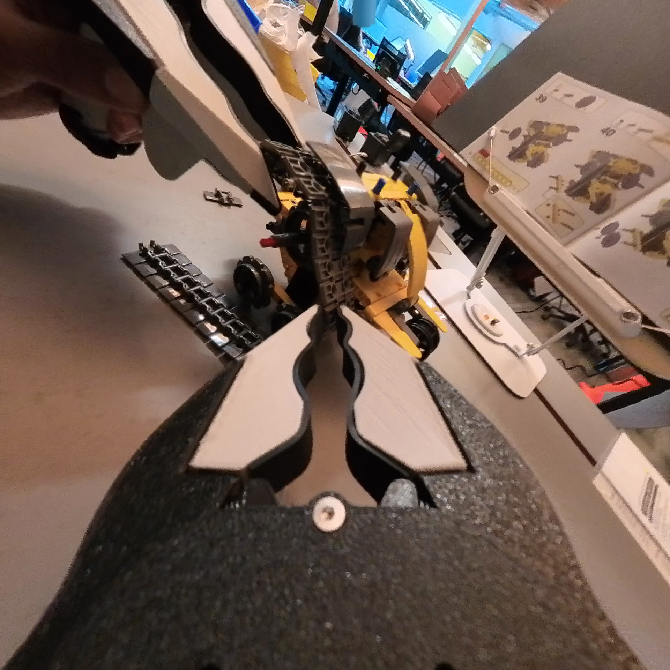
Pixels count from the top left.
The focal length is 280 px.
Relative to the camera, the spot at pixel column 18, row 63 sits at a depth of 12.4 cm.
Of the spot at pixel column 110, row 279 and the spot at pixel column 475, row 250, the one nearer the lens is the spot at pixel column 110, row 279.
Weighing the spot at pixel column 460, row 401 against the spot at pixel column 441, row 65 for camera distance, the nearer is the spot at pixel column 460, row 401.
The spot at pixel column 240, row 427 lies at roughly 7.3 cm from the camera.
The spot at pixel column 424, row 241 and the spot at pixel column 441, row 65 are 660.5 cm apart.
